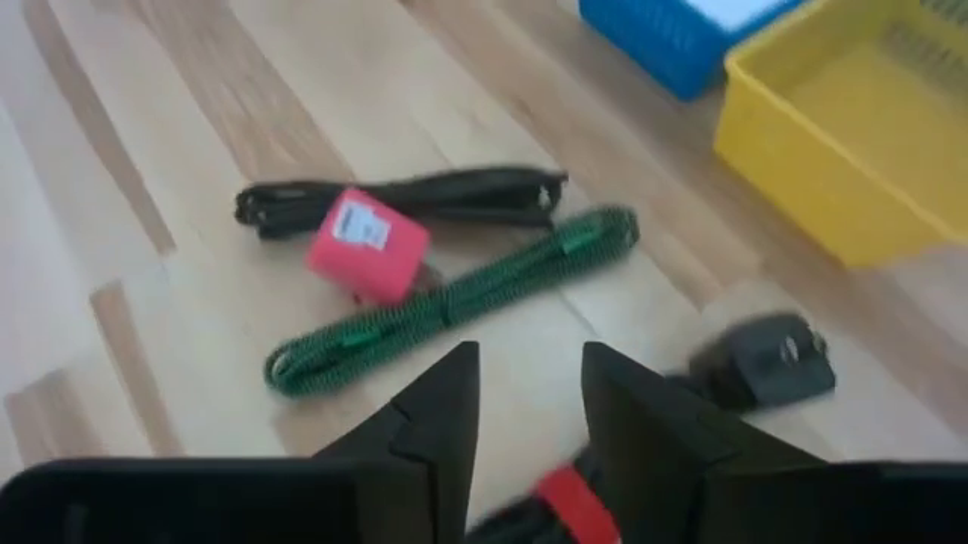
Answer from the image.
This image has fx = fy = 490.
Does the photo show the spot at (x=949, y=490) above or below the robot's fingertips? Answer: below
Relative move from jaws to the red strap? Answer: 17 mm right; 74 mm down; 36 mm forward
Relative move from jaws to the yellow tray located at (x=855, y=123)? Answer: 189 mm right; 40 mm up; 180 mm forward
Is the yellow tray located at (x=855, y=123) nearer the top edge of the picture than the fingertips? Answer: yes
